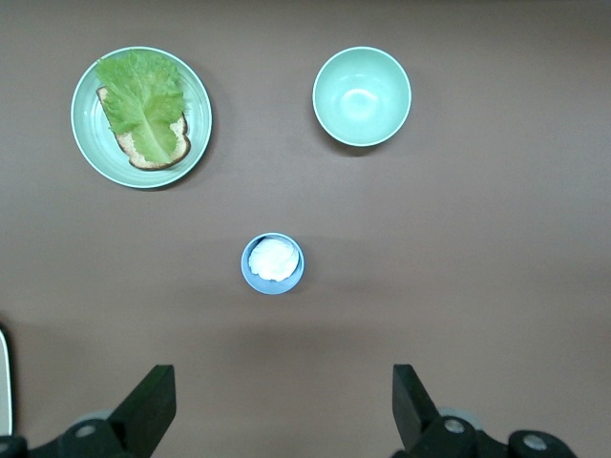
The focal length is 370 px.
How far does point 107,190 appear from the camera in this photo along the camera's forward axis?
21.88 inches

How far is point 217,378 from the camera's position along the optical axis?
1.905 feet

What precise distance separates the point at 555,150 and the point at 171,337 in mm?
661

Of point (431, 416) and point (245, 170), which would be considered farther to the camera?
point (245, 170)

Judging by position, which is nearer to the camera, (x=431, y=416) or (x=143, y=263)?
(x=431, y=416)

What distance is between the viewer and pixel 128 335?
1.878 ft

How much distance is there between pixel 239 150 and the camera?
0.556 metres

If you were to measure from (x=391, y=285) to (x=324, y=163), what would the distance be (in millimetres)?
216

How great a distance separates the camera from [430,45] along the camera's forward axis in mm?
550

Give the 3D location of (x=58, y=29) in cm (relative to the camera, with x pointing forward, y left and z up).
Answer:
(53.9, 36.7, 30.0)

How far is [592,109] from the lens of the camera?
562 mm

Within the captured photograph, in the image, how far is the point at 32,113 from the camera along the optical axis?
0.545 metres

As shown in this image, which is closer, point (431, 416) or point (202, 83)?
point (431, 416)

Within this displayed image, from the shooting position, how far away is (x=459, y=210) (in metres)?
0.569

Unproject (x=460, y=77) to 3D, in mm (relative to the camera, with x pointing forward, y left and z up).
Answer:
(554, -229, 235)

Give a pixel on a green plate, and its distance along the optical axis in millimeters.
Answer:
(86, 143), 531 millimeters

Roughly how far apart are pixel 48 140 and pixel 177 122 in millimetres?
200

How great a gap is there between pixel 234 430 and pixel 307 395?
0.131m

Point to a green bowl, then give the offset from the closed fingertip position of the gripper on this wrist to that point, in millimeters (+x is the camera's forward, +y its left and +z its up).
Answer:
(363, 95), offset (378, -91, 264)
